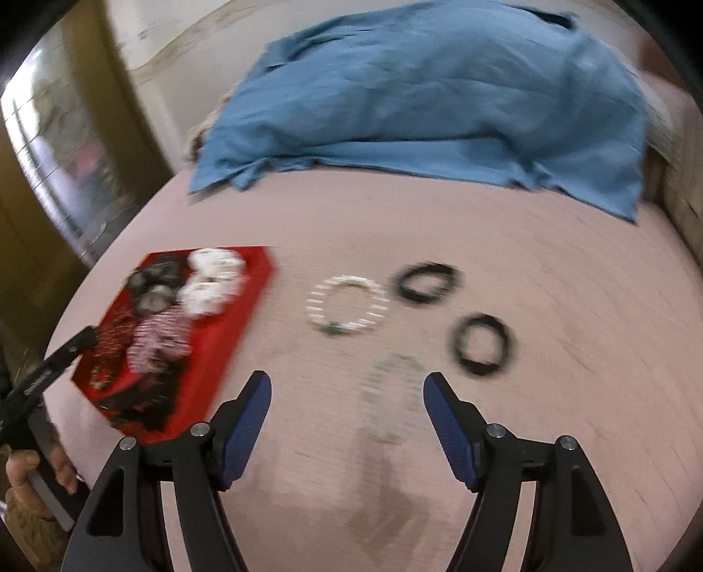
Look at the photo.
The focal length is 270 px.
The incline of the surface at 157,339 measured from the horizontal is 7 deg.
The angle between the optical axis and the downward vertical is 43 deg.
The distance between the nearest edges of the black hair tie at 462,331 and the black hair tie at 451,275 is 3 centimetres.
